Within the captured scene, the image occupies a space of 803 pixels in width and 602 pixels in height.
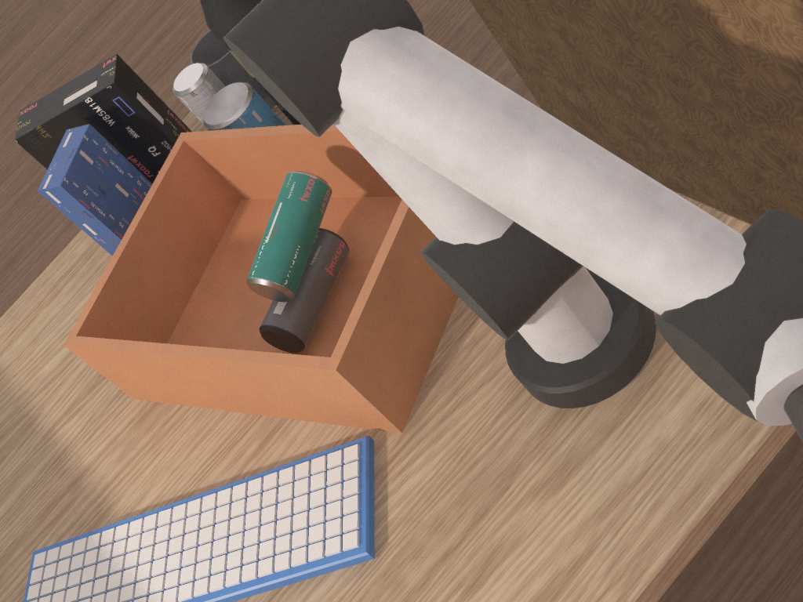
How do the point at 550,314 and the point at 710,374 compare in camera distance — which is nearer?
the point at 710,374

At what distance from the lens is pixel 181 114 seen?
349.5 centimetres

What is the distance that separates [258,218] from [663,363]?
24.06 inches

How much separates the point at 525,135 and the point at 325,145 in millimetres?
514

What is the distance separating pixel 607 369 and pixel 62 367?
2.548 feet

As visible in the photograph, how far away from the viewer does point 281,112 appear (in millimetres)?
1667

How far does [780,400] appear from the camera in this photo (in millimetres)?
885

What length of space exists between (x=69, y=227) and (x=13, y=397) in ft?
6.29

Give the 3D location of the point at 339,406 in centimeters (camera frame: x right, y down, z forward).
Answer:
(-6.0, 10.3, 124.1)

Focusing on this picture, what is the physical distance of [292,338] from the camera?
4.416ft

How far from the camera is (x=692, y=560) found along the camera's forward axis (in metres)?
1.96

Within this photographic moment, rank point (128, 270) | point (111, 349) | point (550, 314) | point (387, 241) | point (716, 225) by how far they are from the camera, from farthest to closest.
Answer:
point (128, 270) → point (111, 349) → point (387, 241) → point (550, 314) → point (716, 225)

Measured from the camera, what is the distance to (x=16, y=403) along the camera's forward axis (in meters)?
1.61

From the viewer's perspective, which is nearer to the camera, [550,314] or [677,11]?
[550,314]

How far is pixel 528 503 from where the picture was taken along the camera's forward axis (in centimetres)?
111.8

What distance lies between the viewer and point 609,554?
104.8 cm

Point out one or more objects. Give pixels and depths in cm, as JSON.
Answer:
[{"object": "can", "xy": [289, 236], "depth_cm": 133.0}, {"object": "keyboard", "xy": [224, 538], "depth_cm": 126.1}]

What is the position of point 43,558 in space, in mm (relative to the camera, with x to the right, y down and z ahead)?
(-389, 280, 1386)
